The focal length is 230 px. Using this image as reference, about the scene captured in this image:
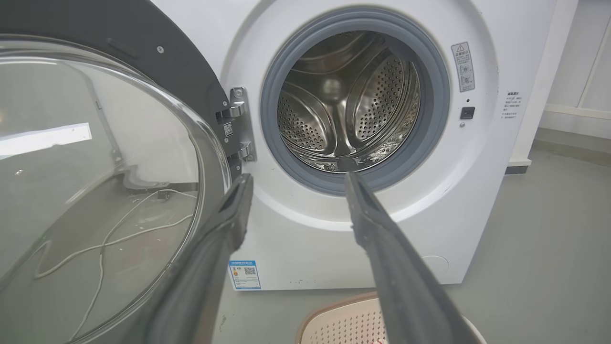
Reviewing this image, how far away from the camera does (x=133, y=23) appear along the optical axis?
23.6 centimetres

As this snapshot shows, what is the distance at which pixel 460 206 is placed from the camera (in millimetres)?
488

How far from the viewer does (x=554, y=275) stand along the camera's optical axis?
61.8cm

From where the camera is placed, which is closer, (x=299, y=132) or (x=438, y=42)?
(x=438, y=42)

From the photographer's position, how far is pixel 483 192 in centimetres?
47.1

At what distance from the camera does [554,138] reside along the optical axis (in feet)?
4.309

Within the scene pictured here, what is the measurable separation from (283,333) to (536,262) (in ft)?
2.499

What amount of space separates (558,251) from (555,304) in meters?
0.228

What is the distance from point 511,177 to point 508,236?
45.1cm

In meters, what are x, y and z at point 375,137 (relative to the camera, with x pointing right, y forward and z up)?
(0.235, 0.770, 0.092)

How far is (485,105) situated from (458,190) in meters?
0.169

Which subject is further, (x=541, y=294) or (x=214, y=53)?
(x=541, y=294)

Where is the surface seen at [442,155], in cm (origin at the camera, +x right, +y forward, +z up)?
(27.4, 45.9, 1.9)

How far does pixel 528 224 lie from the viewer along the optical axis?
0.802 meters

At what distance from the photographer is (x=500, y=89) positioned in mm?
379

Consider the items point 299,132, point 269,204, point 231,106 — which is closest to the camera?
point 231,106

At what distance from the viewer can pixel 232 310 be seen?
2.006 feet

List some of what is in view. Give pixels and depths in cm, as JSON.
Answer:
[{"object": "white washing machine", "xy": [478, 191], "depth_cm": 47.0}]
